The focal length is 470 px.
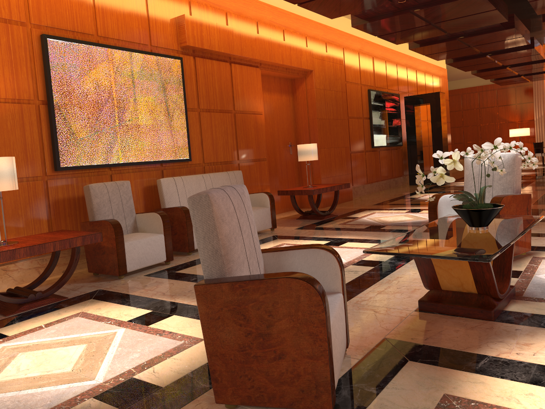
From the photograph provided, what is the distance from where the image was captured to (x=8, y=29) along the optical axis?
475cm

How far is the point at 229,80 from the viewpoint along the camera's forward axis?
746 cm

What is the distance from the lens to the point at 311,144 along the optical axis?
7823 mm

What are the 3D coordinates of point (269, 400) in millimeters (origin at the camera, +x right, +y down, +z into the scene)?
(-12, 906, 1987)

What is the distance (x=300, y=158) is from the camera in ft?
25.9

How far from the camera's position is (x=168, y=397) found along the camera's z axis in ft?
7.34

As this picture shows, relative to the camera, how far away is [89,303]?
3926 mm

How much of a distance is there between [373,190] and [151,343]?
961 centimetres

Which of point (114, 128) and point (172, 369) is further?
point (114, 128)

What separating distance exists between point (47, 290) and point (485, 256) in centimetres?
351

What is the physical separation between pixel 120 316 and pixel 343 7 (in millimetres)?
5660

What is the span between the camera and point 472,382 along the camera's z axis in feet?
7.07

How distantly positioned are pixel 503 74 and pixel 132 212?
48.4ft

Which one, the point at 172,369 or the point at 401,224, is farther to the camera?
the point at 401,224

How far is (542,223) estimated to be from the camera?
5.95 meters

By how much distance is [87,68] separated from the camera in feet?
17.7

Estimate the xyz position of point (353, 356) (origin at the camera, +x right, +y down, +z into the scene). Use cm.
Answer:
(43, 91, 253)

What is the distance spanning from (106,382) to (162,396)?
1.27ft

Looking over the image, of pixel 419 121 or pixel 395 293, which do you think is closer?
pixel 395 293

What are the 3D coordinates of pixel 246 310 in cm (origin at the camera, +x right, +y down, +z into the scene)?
(-11, 52, 198)

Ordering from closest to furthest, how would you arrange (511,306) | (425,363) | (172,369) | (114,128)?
1. (425,363)
2. (172,369)
3. (511,306)
4. (114,128)

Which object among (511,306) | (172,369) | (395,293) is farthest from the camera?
(395,293)

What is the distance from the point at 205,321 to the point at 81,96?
162 inches
